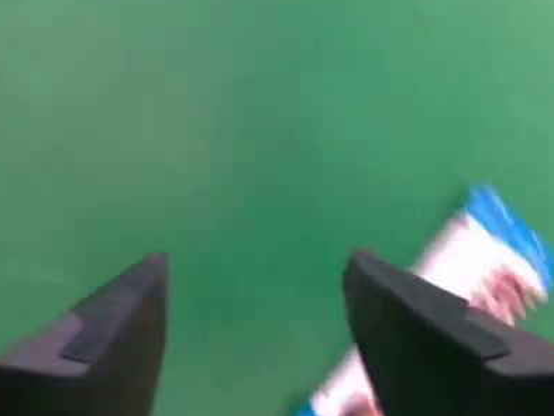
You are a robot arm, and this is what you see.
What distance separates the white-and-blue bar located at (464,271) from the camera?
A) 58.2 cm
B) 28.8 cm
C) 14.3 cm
C)
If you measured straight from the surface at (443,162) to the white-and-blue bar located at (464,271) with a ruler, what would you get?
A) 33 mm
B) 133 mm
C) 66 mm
A)
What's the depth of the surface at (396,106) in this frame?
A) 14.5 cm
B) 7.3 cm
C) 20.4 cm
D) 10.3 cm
A)
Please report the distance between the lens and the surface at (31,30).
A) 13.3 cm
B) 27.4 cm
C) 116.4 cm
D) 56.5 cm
A)
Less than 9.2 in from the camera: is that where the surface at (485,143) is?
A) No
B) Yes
B)
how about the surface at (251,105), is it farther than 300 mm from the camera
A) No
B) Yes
A)
